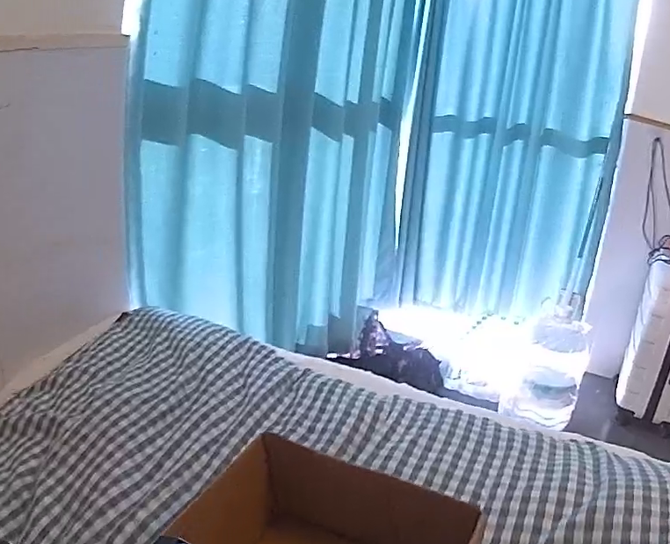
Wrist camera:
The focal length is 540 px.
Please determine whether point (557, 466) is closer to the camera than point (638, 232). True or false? True
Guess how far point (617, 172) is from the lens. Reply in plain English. It's 1.98 m away.
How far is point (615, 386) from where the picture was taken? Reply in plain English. I'd estimate 2.04 m.
